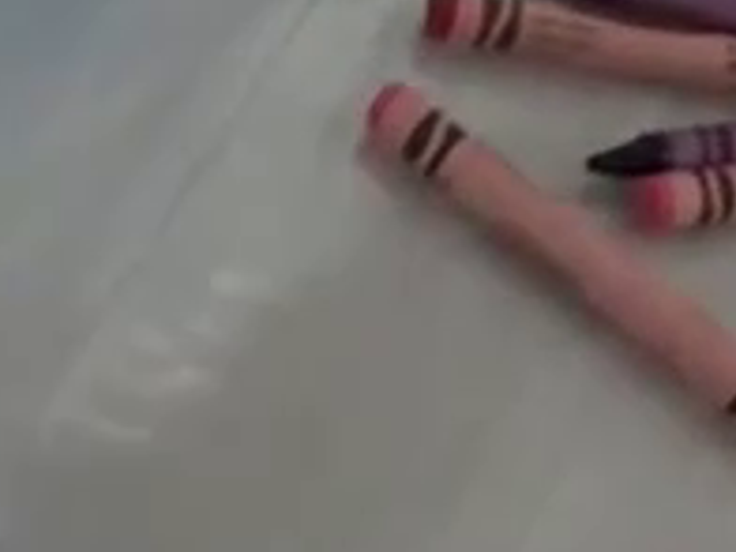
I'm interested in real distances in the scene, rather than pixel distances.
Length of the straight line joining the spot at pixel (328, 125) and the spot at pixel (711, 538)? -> 82mm
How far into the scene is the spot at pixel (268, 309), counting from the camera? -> 164mm
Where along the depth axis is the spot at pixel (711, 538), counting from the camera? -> 159mm
